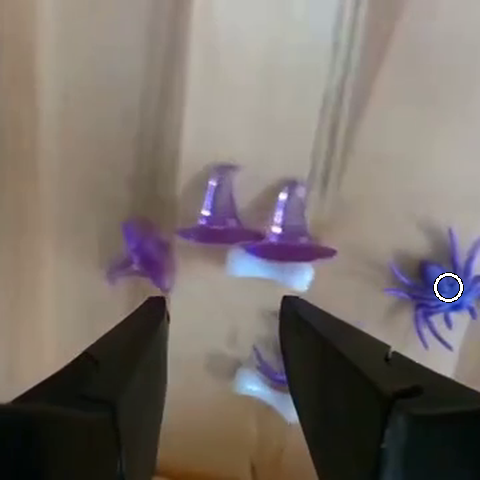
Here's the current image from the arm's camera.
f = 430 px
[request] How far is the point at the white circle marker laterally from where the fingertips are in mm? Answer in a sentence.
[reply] In the left-right direction, the point at the white circle marker is displaced from the claw by 62 mm right.
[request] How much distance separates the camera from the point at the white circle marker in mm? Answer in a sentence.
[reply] Along the camera's viewing axis, the point at the white circle marker is 119 mm out.
